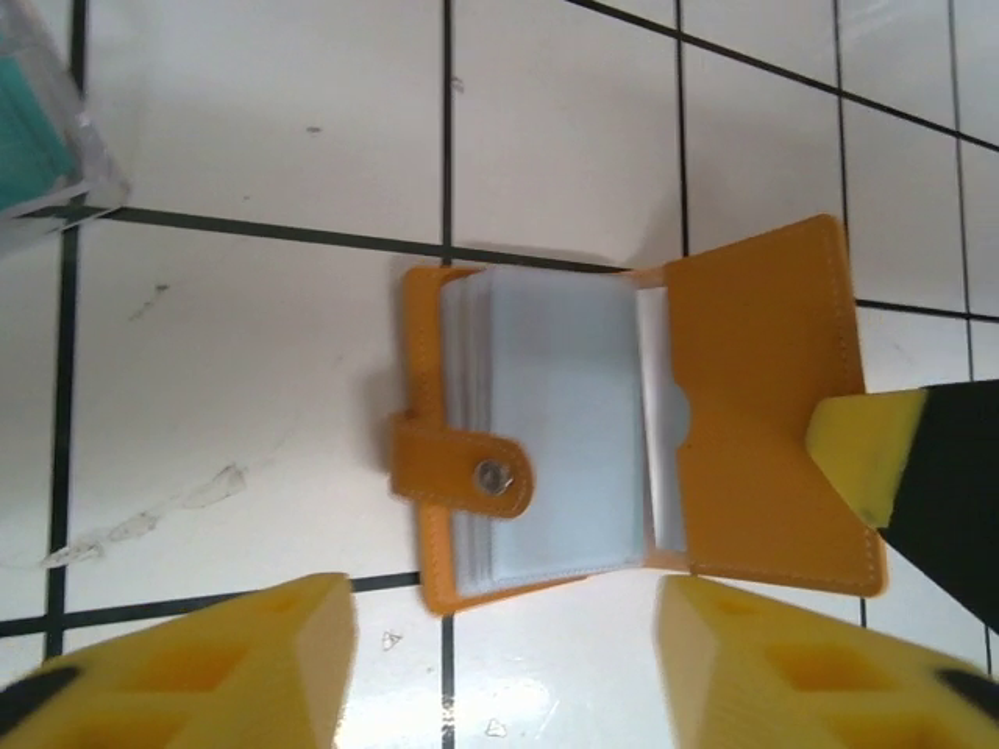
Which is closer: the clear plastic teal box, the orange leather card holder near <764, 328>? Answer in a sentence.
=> Comparing the clear plastic teal box with the orange leather card holder near <764, 328>, the nearer to the camera is the clear plastic teal box.
